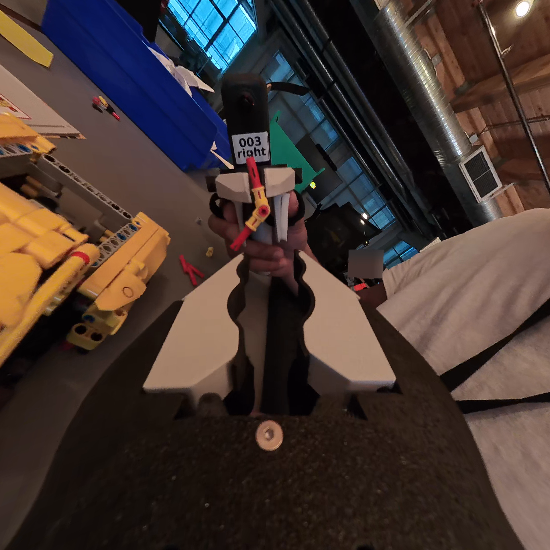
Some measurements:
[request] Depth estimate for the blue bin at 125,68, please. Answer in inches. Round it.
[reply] ~14 inches
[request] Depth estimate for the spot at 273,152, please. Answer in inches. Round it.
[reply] ~51 inches
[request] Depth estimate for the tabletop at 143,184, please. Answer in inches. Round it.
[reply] ~11 inches
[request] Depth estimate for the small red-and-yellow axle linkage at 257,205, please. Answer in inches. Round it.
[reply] ~5 inches
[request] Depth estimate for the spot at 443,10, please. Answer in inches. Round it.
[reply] ~109 inches
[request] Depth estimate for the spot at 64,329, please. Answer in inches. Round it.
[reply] ~5 inches
